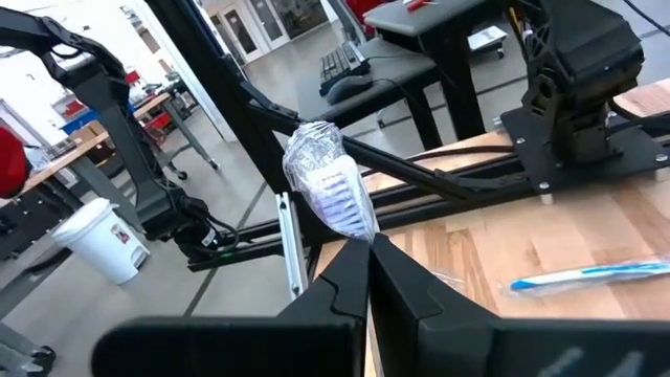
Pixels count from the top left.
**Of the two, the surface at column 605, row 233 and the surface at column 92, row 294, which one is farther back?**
surface at column 92, row 294

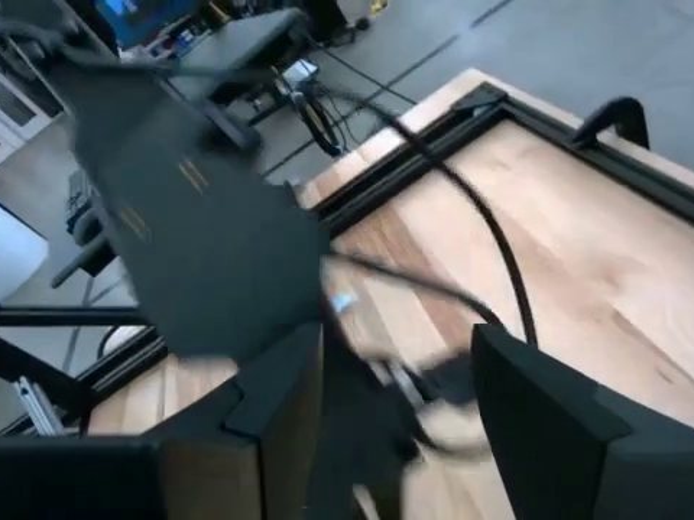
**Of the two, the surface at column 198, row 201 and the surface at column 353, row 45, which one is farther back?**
surface at column 353, row 45

